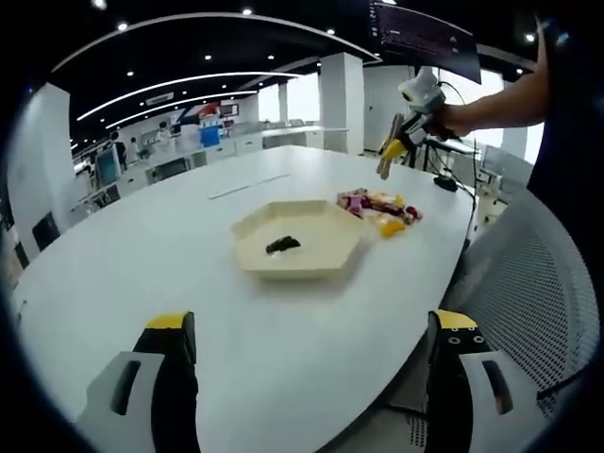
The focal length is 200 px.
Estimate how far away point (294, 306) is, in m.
0.222
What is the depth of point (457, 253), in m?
0.281
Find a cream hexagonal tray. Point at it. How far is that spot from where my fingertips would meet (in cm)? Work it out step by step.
Where the fingertips would meet: at (305, 306), depth ≈ 12.4 cm
Cream hexagonal tray: at (327, 231), depth ≈ 35.0 cm
Forward = object depth − fingertip depth = 35.0 − 12.4 = 22.6 cm
Right of the fingertips ≈ 3.5 cm
Down from the fingertips ≈ -4.6 cm
Distance = √(forward² + right² + down²) = √(22.6² + 3.5² + (-4.6)²) = 23.3 cm
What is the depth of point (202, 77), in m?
3.510
